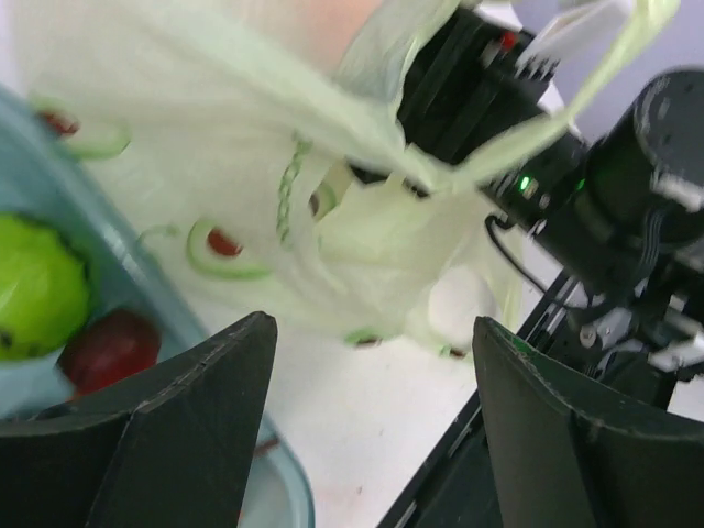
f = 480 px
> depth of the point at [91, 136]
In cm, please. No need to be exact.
32
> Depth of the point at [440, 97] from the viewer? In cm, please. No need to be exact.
22
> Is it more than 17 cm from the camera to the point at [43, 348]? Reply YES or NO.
YES
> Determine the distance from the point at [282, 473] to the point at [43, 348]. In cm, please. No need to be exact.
14
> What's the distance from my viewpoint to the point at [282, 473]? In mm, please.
284
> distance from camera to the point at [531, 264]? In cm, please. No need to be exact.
51
